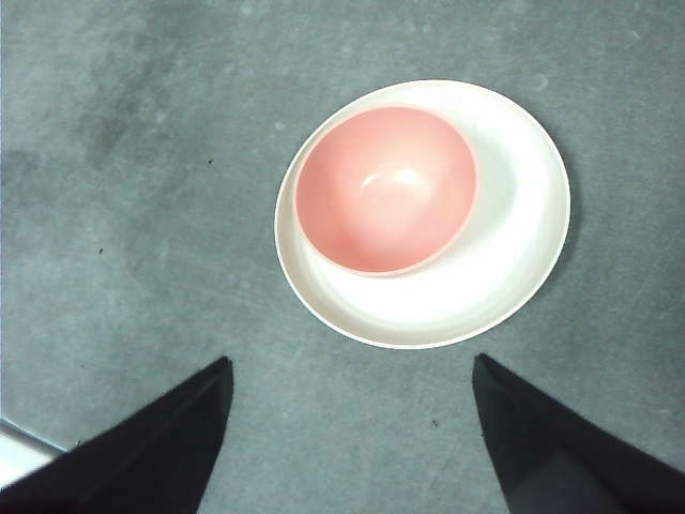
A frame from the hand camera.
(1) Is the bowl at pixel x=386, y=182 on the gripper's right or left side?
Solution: right
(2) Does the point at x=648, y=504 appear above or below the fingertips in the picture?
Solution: below
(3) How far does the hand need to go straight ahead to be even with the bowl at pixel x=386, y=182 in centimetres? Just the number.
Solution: 25.8
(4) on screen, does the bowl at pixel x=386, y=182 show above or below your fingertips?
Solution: above
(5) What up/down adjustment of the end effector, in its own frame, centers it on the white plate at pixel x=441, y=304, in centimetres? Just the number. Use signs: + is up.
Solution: -7.5
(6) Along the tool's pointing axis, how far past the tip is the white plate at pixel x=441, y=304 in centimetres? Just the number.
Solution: 18.4
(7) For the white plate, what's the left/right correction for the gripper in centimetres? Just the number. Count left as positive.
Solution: -6.0
